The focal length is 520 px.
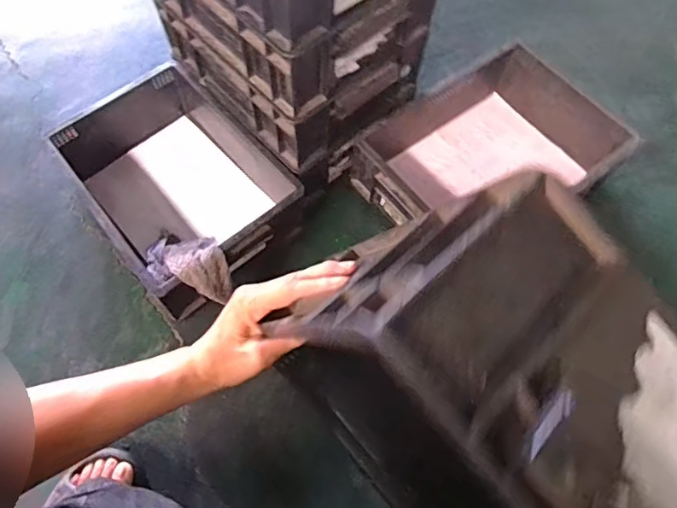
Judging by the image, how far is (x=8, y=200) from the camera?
0.828 metres

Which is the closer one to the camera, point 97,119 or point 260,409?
point 260,409

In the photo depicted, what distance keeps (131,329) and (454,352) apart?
0.641 meters

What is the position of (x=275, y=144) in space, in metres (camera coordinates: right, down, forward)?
(-0.094, -0.159, 0.740)

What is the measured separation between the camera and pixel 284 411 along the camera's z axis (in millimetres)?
692

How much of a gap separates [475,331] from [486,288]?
0.059 ft

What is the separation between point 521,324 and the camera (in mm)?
220

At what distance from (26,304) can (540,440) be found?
2.536 ft

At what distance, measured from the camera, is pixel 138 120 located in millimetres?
841

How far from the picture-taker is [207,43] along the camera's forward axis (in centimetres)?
70.3

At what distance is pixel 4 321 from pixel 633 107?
1092 mm

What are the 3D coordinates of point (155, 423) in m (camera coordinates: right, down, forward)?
(-0.241, 0.218, 0.679)

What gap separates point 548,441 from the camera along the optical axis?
19.6cm

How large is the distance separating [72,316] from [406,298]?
27.41 inches

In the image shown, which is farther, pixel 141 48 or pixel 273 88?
pixel 141 48

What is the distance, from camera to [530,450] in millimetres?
195

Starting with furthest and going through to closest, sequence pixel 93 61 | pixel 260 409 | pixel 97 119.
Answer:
pixel 93 61 → pixel 97 119 → pixel 260 409

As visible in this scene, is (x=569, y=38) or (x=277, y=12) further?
(x=569, y=38)

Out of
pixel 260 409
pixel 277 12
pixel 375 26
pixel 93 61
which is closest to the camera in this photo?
pixel 277 12

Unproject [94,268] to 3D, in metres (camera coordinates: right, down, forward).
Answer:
(-0.378, 0.021, 0.778)

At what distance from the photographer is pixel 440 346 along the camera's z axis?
0.681 feet

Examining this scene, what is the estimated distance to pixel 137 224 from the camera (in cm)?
80.5

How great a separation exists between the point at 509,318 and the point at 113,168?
0.808 meters
